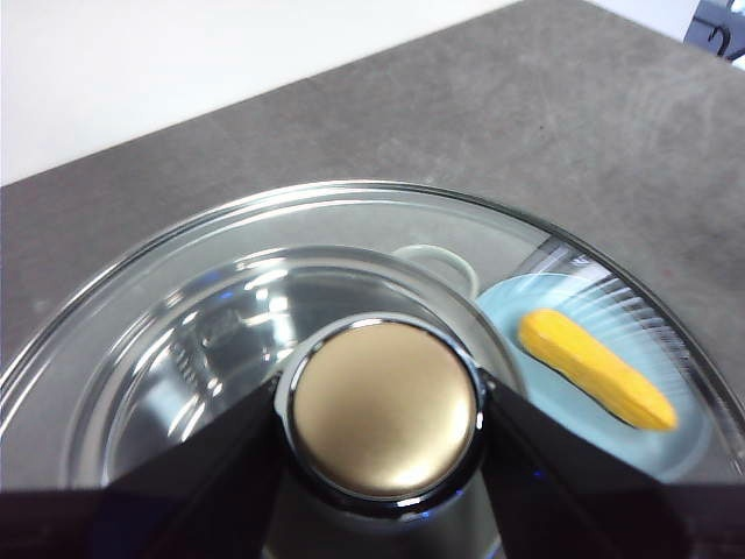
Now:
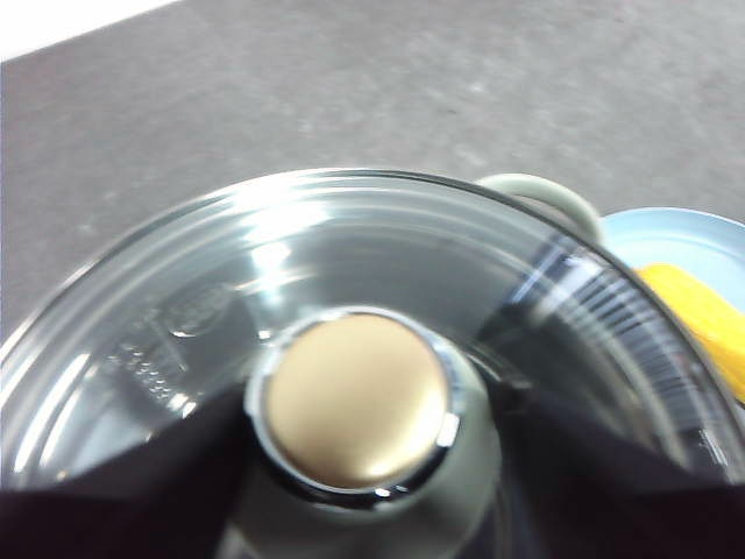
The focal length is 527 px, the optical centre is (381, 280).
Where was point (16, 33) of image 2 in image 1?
[82, 139]
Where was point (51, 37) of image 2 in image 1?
[108, 142]
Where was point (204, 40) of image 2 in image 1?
[224, 145]
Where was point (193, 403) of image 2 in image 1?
[214, 384]
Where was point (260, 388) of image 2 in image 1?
moved
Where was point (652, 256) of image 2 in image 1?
[549, 303]
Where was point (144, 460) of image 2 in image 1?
on the gripper
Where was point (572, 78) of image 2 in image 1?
[501, 172]
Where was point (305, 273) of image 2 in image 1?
[286, 305]
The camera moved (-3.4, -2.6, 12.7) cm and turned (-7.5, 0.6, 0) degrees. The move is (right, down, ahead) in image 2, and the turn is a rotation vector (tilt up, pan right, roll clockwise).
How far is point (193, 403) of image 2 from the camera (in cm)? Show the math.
Match in image 1: (214, 384)
Lens distortion: small
With the camera's turn undone = (214, 384) rotated by (7.5, -0.6, 0) degrees = (211, 314)
Parallax in y = 314 - 403 = -89 px
Pixels from centre = 314 - 280 = 34 px
Depth = (focal length * move down - pixels from centre * move ahead) / parallax = (527 * (-2.6) - 34 * 12.7) / (-89) = (-1370.2 - 431.8) / (-89) = -1802 / (-89) = 20.2 cm
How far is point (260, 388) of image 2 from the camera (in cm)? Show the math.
Match in image 1: it moved, so can't triangulate
Depth ≈ 11.5 cm
